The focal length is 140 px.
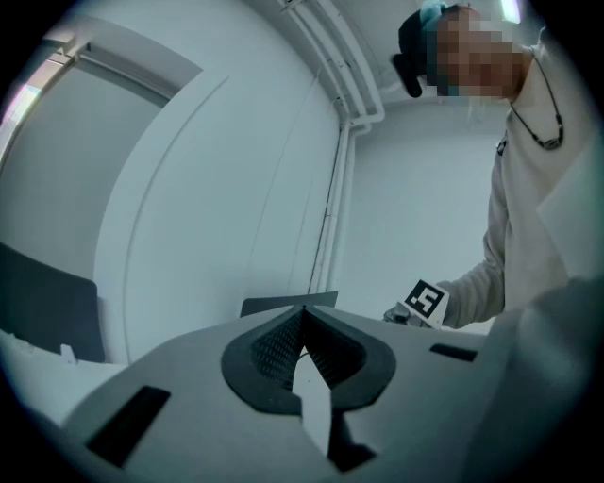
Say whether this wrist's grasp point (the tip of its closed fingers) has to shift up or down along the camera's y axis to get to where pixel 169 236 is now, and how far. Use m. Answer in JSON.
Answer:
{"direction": "up", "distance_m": 0.063}

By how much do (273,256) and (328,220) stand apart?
58.4 centimetres

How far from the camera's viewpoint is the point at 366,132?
1.499 m

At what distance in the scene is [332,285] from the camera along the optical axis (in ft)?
3.583

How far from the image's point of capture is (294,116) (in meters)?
0.774

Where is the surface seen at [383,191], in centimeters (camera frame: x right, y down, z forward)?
(81.5, -47.4, 126.3)

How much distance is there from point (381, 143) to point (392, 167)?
0.423 metres

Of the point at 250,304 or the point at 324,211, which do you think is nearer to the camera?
the point at 250,304

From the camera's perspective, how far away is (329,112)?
3.912ft

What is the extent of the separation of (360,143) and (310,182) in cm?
126.0

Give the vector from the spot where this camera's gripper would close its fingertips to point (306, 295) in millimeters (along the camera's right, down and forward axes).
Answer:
(17, 244, 612)

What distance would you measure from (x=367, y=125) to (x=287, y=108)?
4.383 feet

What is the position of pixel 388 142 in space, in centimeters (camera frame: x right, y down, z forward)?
(105.0, -117.4, 137.2)

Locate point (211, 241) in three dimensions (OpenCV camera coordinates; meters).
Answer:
(-0.322, 0.005, 0.463)

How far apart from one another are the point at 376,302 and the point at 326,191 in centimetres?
101.5

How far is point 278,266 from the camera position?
0.748m

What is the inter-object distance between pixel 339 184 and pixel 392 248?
72.7 centimetres

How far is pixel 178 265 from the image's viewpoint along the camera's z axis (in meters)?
0.371

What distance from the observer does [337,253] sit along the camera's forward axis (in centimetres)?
116.9

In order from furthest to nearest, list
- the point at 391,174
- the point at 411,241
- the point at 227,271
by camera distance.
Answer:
the point at 391,174 → the point at 411,241 → the point at 227,271

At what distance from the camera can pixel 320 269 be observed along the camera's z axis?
3.313ft

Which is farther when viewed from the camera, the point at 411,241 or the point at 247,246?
the point at 411,241

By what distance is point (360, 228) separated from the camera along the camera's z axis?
1.288 m

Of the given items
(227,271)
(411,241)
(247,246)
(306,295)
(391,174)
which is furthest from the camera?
(391,174)

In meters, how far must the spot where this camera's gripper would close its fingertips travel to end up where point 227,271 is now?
0.510

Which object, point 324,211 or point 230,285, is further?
point 324,211

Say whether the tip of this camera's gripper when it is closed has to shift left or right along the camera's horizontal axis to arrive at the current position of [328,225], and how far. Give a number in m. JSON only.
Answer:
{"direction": "right", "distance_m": 0.204}
